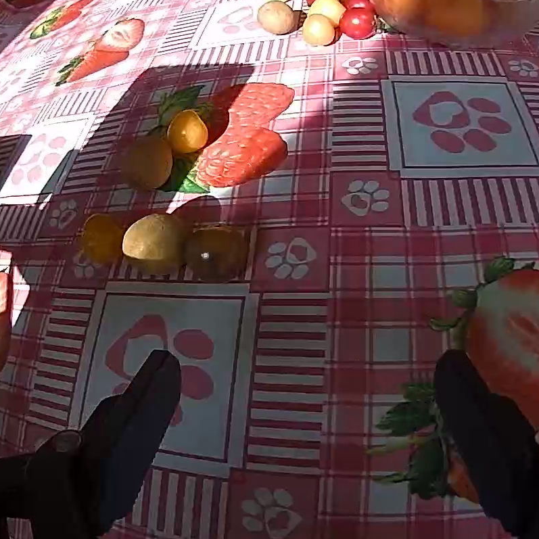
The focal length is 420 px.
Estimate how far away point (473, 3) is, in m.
0.169
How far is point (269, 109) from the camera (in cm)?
20.7
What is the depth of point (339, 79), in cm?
21.0
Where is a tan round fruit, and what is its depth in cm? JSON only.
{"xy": [153, 240], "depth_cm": 14.8}
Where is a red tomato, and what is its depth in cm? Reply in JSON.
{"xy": [359, 20], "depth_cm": 21.7}
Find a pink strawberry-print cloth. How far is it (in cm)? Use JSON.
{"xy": [427, 163], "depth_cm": 17.5}
